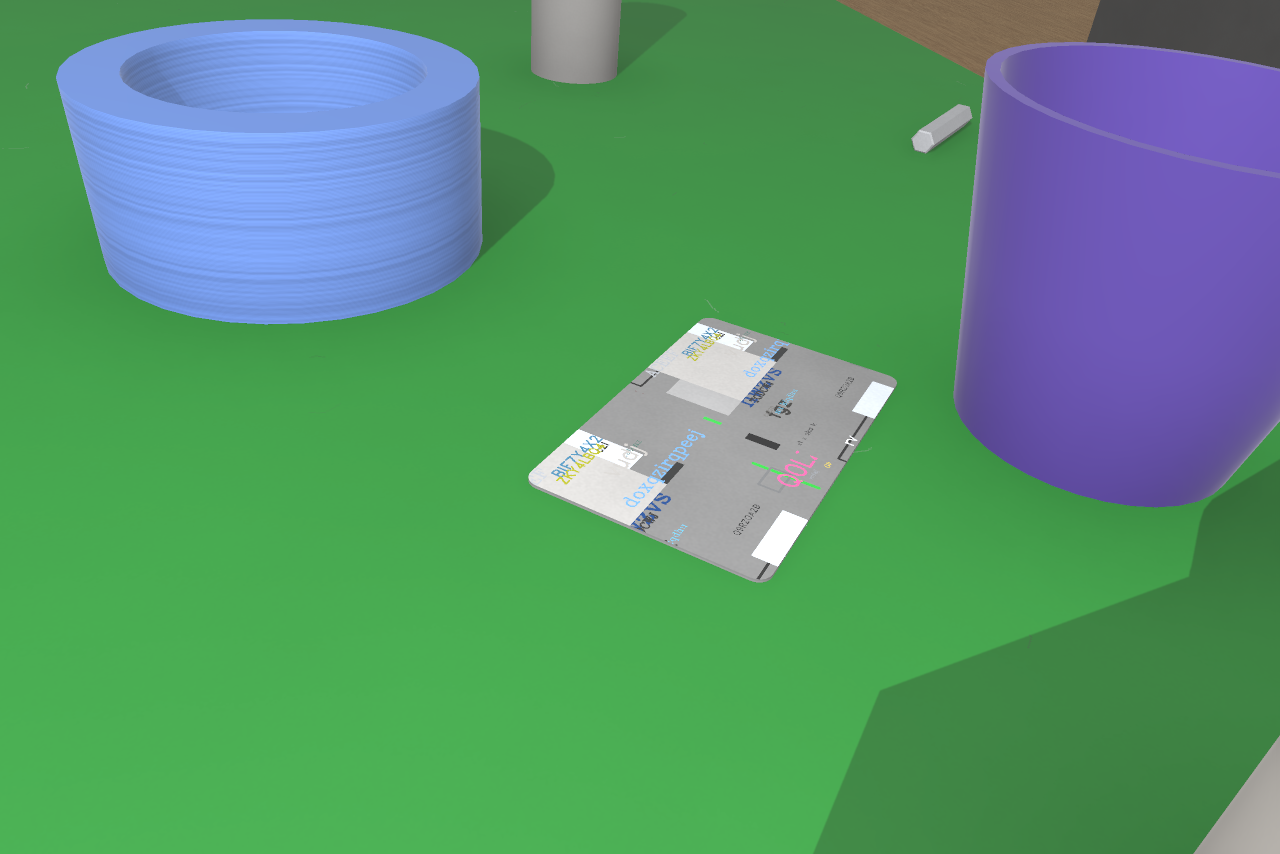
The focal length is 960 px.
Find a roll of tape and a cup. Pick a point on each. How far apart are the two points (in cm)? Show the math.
Roll of tape: pixel (278, 177), depth ≈ 21.8 cm
Cup: pixel (1123, 269), depth ≈ 17.2 cm
Difference in the image plane ≈ 17.1 cm
Depth difference = 21.8 − 17.2 = 4.6 cm
Straight-line distance = √(difference in the image plane² + depth difference²) = √(17.1² + 4.6²) = 17.7 cm
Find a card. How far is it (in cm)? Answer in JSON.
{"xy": [720, 446], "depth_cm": 21.0}
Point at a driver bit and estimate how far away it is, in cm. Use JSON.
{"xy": [941, 128], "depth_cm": 39.0}
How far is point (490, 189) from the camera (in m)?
0.32
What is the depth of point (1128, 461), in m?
0.20
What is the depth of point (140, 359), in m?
0.22
